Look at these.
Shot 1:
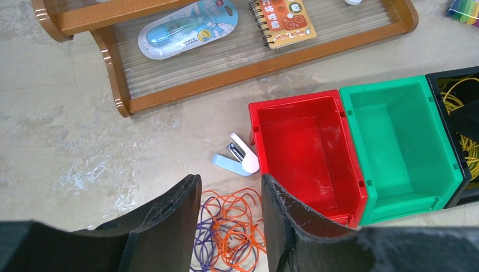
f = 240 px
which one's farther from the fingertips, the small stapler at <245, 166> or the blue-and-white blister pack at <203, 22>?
blue-and-white blister pack
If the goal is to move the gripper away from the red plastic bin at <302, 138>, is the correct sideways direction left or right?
left
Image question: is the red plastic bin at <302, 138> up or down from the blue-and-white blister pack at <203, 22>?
down
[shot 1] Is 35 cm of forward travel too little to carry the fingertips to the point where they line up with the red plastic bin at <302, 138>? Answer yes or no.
No
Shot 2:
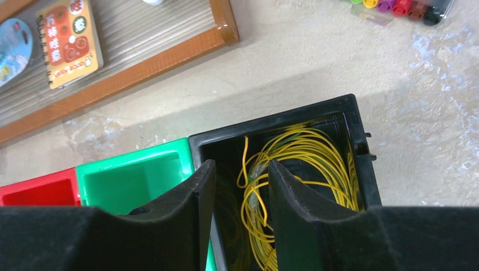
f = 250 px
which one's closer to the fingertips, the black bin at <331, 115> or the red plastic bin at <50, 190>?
black bin
